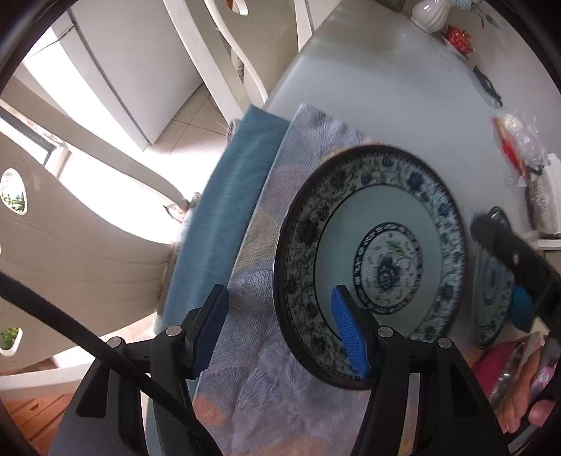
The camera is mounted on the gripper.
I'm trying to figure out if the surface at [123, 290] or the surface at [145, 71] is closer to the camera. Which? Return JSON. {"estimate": "surface at [123, 290]"}
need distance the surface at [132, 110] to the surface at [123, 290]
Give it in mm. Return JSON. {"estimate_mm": 897}
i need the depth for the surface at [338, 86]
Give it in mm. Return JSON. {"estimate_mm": 194}
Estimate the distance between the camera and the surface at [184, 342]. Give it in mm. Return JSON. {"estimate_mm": 69}
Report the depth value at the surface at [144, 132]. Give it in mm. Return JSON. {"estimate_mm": 851}
